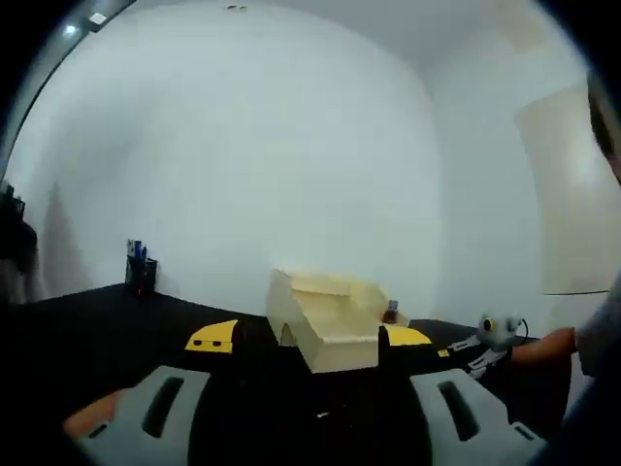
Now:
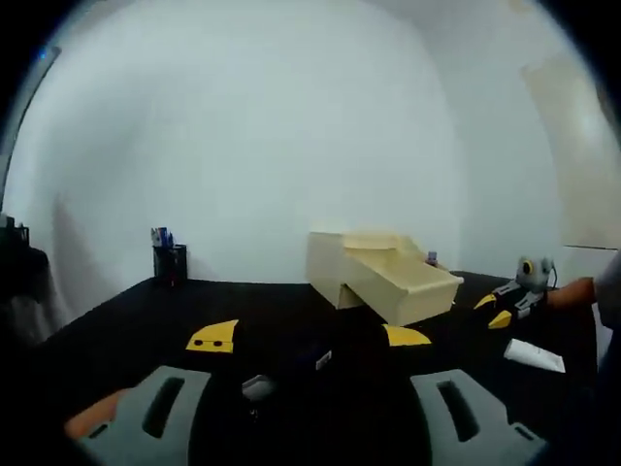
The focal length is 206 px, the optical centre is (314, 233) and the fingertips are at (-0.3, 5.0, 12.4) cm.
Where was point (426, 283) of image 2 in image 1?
[349, 336]
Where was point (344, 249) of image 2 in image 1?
[293, 290]
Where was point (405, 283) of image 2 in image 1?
[328, 332]
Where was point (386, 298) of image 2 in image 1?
[309, 344]
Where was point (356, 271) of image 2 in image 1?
[294, 313]
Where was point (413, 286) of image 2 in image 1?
[334, 337]
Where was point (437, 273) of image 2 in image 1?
[371, 325]
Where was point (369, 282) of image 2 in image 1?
[300, 325]
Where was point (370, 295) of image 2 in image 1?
[299, 338]
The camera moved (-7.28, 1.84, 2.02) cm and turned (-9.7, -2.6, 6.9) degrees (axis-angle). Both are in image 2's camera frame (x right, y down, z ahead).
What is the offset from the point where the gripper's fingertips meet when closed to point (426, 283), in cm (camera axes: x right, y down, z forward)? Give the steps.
In image 1: (349, 336)
Lens distortion: too large to triangulate
Depth by eye ~ 22.8 cm
Right of the camera ~ 14.3 cm
Down from the camera ~ 6.5 cm
From the fingertips = (right, down, depth) - fingertips = (14.3, 6.5, 22.8) - (-0.3, 5.0, 12.4) = (14.6, 1.5, 10.4) cm
Between the fingers? no
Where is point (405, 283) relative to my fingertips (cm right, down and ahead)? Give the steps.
In image 1: (328, 332)
Lens distortion: too large to triangulate
Depth by eye ~ 22.9 cm
Right of the camera ~ 11.2 cm
Down from the camera ~ 6.2 cm
From the fingertips = (right, down, depth) - fingertips = (11.2, 6.2, 22.9) - (-0.3, 5.0, 12.4) = (11.5, 1.2, 10.5) cm
Between the fingers? no
